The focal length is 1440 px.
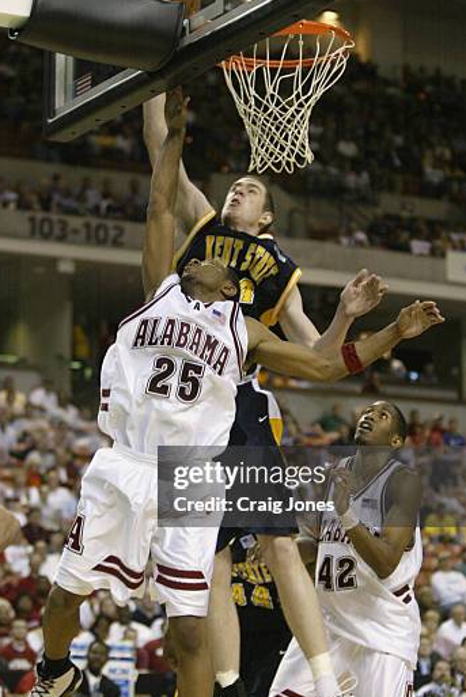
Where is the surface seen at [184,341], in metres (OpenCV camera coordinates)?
(-0.20, -0.03, 5.85)

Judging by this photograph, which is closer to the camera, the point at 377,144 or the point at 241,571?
the point at 241,571

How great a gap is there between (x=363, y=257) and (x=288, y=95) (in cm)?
1369

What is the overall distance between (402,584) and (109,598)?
594cm

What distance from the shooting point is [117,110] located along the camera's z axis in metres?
6.22

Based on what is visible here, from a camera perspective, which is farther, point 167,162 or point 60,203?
point 60,203

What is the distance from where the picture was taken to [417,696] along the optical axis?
35.0ft

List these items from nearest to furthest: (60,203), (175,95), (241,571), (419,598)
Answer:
(175,95) → (241,571) → (419,598) → (60,203)

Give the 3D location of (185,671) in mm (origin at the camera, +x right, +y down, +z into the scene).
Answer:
(-187, 1273, 5655)

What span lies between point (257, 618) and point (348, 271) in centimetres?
1372

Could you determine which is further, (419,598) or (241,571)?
(419,598)

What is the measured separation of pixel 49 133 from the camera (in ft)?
21.4

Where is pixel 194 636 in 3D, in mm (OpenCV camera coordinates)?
(-149, 1131, 5644)

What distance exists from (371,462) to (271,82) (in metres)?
2.03

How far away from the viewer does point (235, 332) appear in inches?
233

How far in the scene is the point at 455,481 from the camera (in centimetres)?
1792

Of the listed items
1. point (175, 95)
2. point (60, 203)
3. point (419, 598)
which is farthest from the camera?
point (60, 203)

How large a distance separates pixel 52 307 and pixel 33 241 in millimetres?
1857

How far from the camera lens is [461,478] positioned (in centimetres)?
1806

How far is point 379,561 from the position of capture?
663 centimetres

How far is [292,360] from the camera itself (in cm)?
592

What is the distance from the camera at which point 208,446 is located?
5.86m

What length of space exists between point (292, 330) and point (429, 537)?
9.39 m
